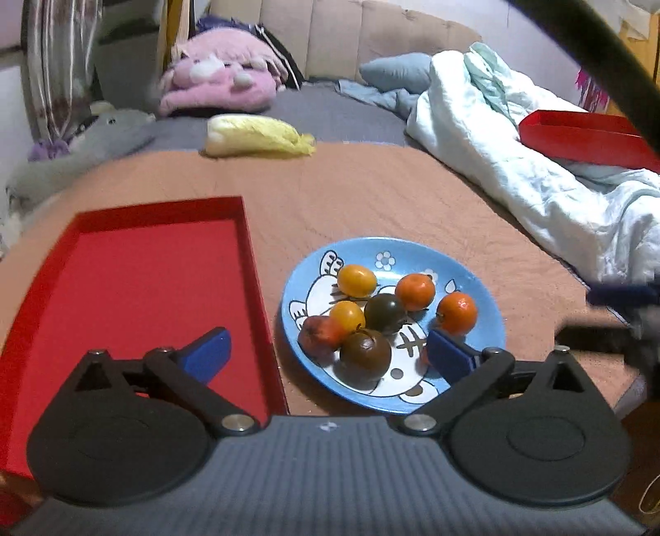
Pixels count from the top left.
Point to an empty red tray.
(136, 289)
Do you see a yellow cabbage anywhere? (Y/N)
Y
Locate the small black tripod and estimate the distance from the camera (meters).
not in view
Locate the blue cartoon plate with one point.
(483, 330)
